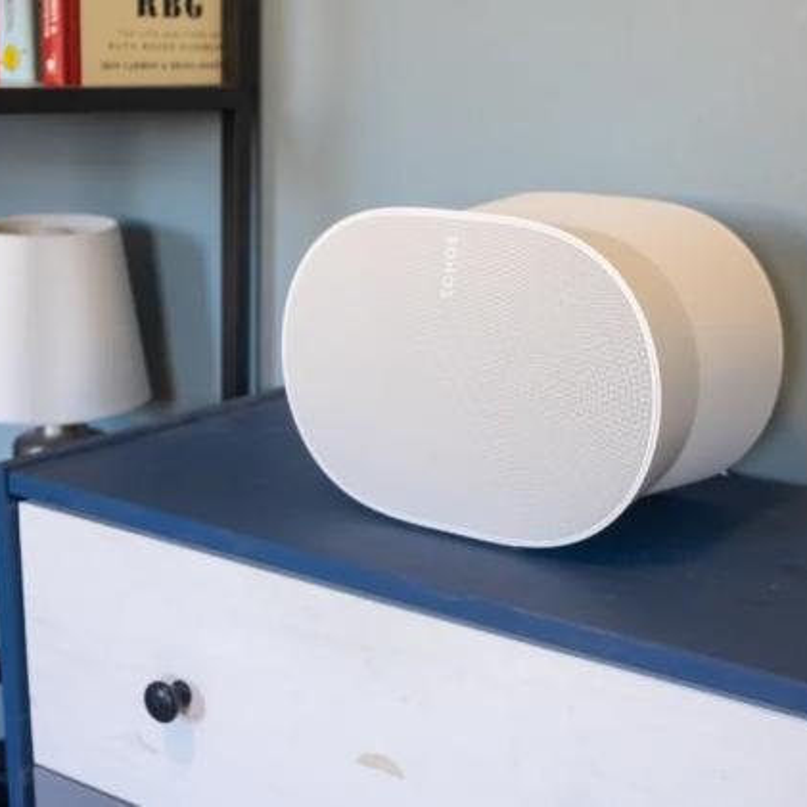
[request] What's the distance to the white speaker at pixel column 528, row 359 from the camera position? In meters, please. Round it.
[reply] 1.3 m
[request] From the camera's viewpoint, is the surface at column 217, row 608 closer in than the table lamp? Return a boolean.
[reply] true
[request] What depth would a depth sensor at the camera report for the surface at column 451, row 382? In meters, please. Round it.
[reply] 1.3 m
[request] What's the distance from my viewpoint to the surface at column 650, row 593? In meters, please. Round it.
[reply] 1.3 m
[request] Tell me the distance from the camera to the surface at column 441, row 359. In meters, please. Round it.
[reply] 1.3 m
